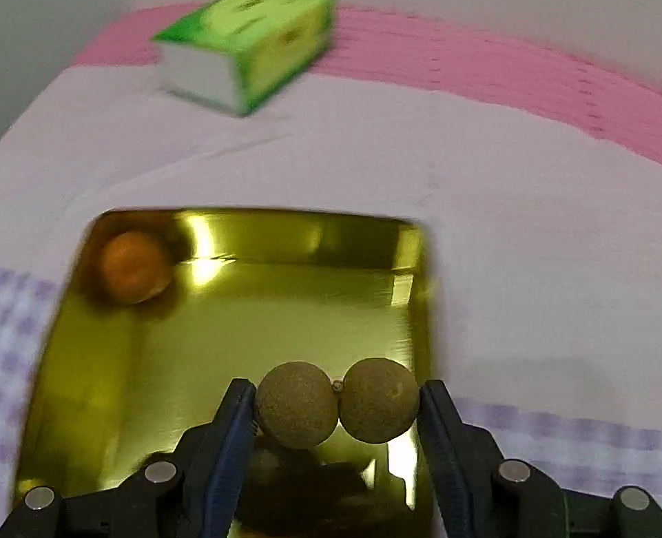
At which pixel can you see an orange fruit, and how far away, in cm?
(133, 266), 20.8 cm

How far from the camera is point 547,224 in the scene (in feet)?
0.84

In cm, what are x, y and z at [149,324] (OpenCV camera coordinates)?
(-10.1, 3.0, 22.0)

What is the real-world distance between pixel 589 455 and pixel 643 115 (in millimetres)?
352

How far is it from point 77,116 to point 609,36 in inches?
21.83

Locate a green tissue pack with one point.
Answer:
[249, 49]

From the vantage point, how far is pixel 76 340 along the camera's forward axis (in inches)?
7.37

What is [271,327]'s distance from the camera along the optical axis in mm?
219

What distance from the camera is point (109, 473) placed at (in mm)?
176

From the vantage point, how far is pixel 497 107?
0.32 metres

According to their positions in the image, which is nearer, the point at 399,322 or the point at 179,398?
the point at 179,398

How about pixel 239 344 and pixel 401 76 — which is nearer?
pixel 239 344

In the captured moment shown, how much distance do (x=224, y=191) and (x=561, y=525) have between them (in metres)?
0.26

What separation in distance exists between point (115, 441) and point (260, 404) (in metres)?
0.13

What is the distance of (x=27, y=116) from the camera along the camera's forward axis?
34.3cm

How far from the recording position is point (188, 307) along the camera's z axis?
0.23 meters

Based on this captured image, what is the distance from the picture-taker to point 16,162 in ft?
1.00

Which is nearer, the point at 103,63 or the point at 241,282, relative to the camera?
the point at 241,282

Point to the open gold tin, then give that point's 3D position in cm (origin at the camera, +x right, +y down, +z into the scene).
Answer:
(231, 338), at (-5.2, 3.6, 21.6)

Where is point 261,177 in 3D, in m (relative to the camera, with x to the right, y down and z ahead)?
(-0.047, -0.062, 0.279)
